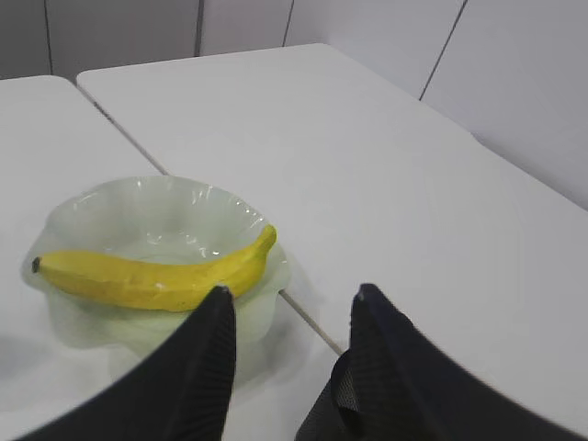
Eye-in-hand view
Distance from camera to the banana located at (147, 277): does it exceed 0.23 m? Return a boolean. True
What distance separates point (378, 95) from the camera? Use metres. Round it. 0.93 m
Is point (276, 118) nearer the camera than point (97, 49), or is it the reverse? Point (276, 118)
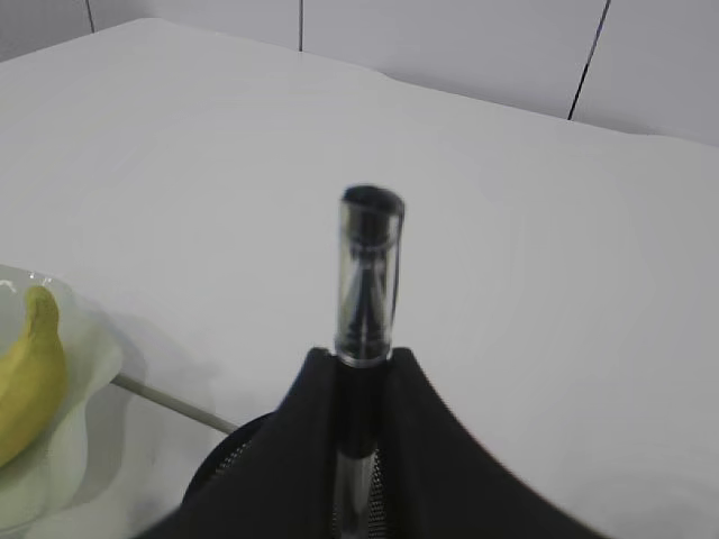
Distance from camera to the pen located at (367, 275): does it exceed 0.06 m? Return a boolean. True
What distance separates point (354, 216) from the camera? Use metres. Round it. 0.10 m
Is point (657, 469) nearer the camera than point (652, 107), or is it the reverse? Point (657, 469)
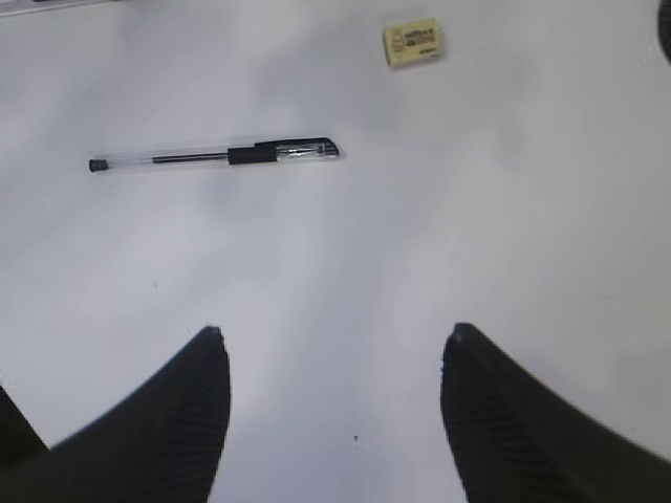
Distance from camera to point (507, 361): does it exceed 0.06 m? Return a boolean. True
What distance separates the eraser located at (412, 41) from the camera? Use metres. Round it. 0.31 m
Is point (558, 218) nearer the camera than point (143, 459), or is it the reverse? Point (143, 459)
